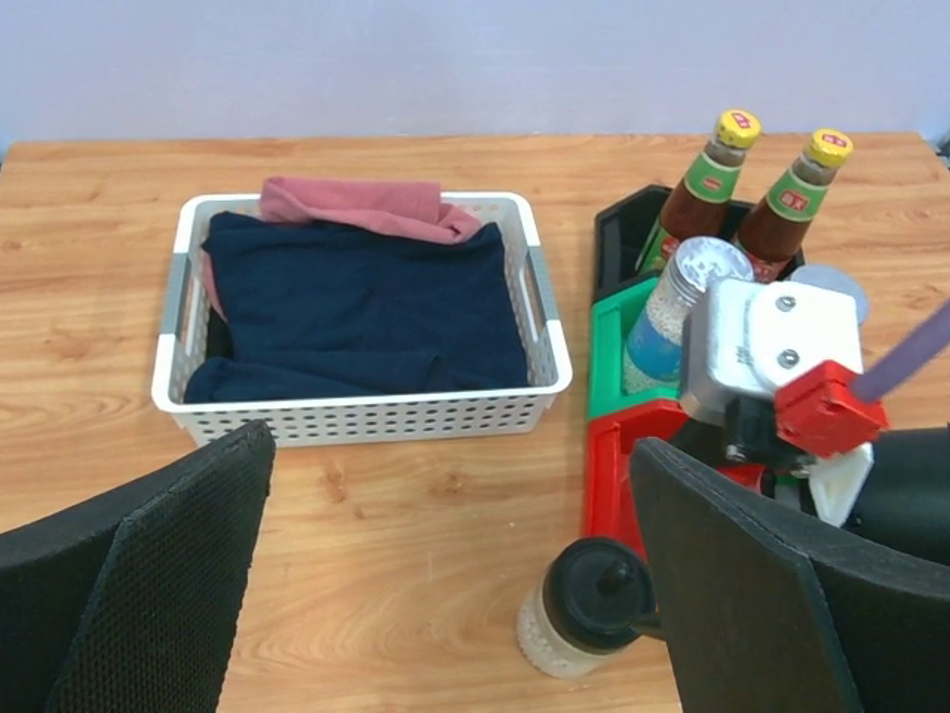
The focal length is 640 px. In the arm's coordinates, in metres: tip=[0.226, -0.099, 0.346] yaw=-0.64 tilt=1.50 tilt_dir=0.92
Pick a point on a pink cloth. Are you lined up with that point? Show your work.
Pink cloth: pixel (397, 208)
Going straight down, the gripper lands at: (410, 689)
Offset right in the picture ≈ -0.034 m
Offset up in the picture ≈ 0.359 m
Picture right, in the arm's axes = (cos(yaw), sin(yaw)) = (cos(-0.64), sin(-0.64)) = (0.802, -0.597)
Picture up, in the arm's axes = (-sin(yaw), cos(yaw)) = (0.597, 0.802)
Move = offset right × picture right + offset up × picture up = -0.034 × (0.802, -0.597) + 0.359 × (0.597, 0.802) = (0.187, 0.308) m
New position = tip + move = (0.226, -0.099) + (0.187, 0.308) = (0.413, 0.209) m
Distance to move = √(0.187² + 0.308²) = 0.360 m
Lined up (within 0.02 m)? 0.360 ≥ 0.02, so no
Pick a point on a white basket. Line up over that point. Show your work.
White basket: pixel (356, 419)
Going straight down, the gripper lands at: (410, 689)
Offset right in the picture ≈ -0.050 m
Offset up in the picture ≈ 0.171 m
Picture right, in the arm's axes = (cos(yaw), sin(yaw)) = (cos(-0.64), sin(-0.64)) = (0.802, -0.597)
Picture up, in the arm's axes = (-sin(yaw), cos(yaw)) = (0.597, 0.802)
Move = offset right × picture right + offset up × picture up = -0.050 × (0.802, -0.597) + 0.171 × (0.597, 0.802) = (0.062, 0.167) m
New position = tip + move = (0.226, -0.099) + (0.062, 0.167) = (0.288, 0.068) m
Distance to move = √(0.062² + 0.167²) = 0.178 m
Lined up to begin with (within 0.02 m)? 0.178 ≥ 0.02, so no
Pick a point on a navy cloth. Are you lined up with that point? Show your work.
Navy cloth: pixel (370, 315)
Going straight down, the gripper lands at: (410, 689)
Offset right in the picture ≈ -0.049 m
Offset up in the picture ≈ 0.262 m
Picture right, in the arm's axes = (cos(yaw), sin(yaw)) = (cos(-0.64), sin(-0.64)) = (0.802, -0.597)
Picture up, in the arm's axes = (-sin(yaw), cos(yaw)) = (0.597, 0.802)
Move = offset right × picture right + offset up × picture up = -0.049 × (0.802, -0.597) + 0.262 × (0.597, 0.802) = (0.117, 0.239) m
New position = tip + move = (0.226, -0.099) + (0.117, 0.239) = (0.343, 0.140) m
Distance to move = √(0.117² + 0.239²) = 0.266 m
Lined up (within 0.02 m)? 0.266 ≥ 0.02, so no
